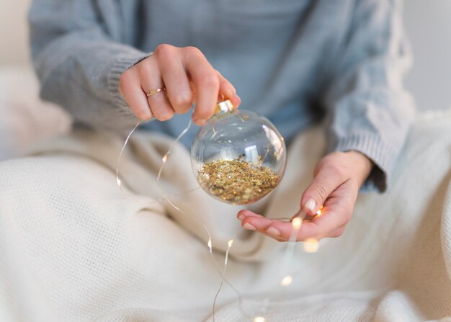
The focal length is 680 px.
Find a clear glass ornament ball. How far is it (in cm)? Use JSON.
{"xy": [238, 155], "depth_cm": 55.9}
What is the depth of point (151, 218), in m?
0.657
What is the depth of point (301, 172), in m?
0.736
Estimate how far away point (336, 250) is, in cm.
69.7
